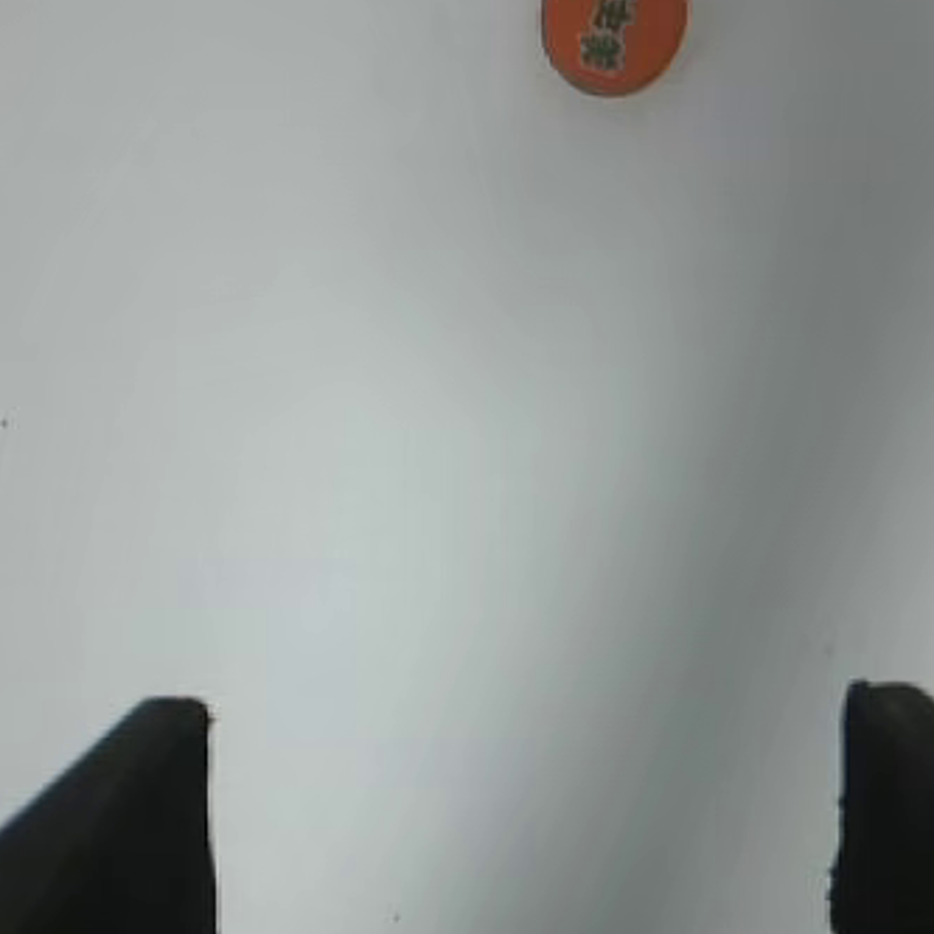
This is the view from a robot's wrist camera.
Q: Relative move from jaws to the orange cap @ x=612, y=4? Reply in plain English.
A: The fingertips will meet the orange cap @ x=612, y=4 after a gripper-frame move of 1.9 cm to the right, 5.3 cm up and 17.6 cm forward.
